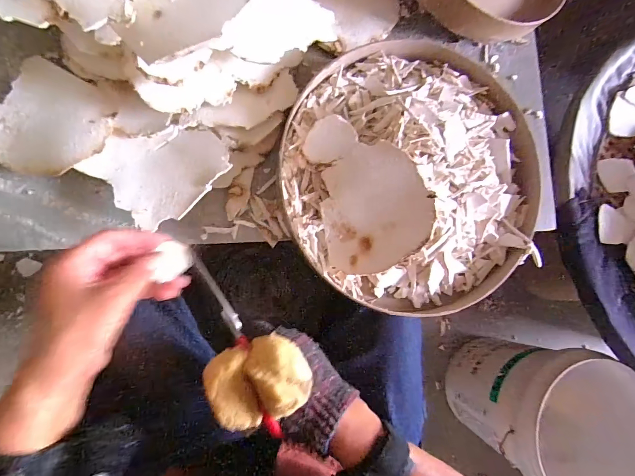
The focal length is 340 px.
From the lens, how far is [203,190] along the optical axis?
346mm

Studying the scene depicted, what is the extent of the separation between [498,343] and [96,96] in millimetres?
940

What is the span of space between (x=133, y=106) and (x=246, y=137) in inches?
4.77

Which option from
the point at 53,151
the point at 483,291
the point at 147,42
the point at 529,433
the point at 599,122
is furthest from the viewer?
the point at 599,122

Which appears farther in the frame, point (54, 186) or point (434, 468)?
point (54, 186)

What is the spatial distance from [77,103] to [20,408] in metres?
0.283

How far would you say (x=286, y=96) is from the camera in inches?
14.99

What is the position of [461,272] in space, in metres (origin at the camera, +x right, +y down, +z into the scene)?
(0.169, 0.040, 0.395)

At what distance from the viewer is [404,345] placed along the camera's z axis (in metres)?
0.420

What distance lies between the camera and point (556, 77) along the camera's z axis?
792 millimetres

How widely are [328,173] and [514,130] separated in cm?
25.3

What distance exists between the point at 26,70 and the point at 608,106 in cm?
96.7

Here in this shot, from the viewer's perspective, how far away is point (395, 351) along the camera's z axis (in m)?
0.410

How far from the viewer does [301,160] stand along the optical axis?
371 mm

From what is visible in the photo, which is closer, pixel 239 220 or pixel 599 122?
pixel 239 220

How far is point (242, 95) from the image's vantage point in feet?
1.198

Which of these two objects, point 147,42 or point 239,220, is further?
point 239,220

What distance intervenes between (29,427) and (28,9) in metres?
0.307

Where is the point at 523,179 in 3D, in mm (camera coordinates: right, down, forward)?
(259, -73, 422)

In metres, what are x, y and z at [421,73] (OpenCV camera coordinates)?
(0.123, -0.194, 0.401)

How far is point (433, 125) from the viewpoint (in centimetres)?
37.1

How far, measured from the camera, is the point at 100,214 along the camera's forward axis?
362 mm

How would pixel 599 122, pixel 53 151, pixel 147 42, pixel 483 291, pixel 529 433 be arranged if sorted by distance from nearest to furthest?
pixel 147 42 → pixel 53 151 → pixel 483 291 → pixel 529 433 → pixel 599 122
